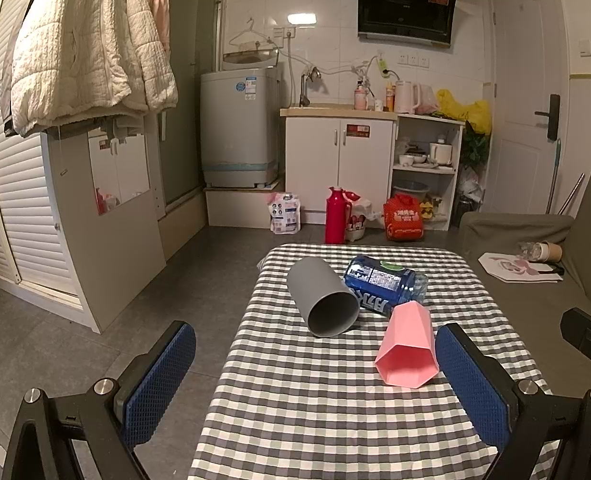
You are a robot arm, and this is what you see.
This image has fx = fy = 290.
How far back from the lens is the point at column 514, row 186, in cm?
about 148.6 cm
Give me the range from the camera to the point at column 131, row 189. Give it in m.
about 1.213 m
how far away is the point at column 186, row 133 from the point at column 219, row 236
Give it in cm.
about 71.8 cm
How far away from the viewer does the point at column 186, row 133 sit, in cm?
about 171.3 cm
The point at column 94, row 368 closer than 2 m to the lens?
yes
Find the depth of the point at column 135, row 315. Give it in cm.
about 113.8 cm
